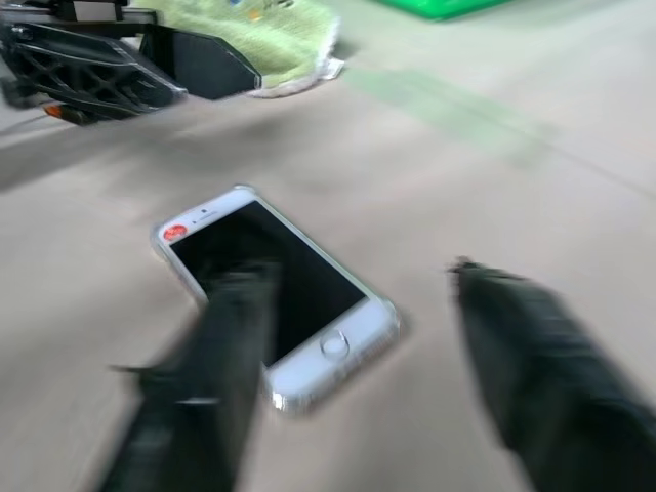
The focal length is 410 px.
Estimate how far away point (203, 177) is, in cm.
23.5
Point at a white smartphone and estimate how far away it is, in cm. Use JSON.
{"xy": [335, 323], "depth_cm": 15.6}
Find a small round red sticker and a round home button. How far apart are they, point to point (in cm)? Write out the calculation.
Small round red sticker: pixel (174, 231), depth ~ 20.2 cm
Round home button: pixel (333, 343), depth ~ 15.0 cm
Offset across the image ~ 9.0 cm
Depth offset = 20.2 - 15.0 = 5.2 cm
Distance = sqrt(offset across the image**2 + depth offset**2) = sqrt(9.0**2 + 5.2**2) = 10.4 cm
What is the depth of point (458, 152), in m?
0.230
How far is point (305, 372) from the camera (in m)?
0.143
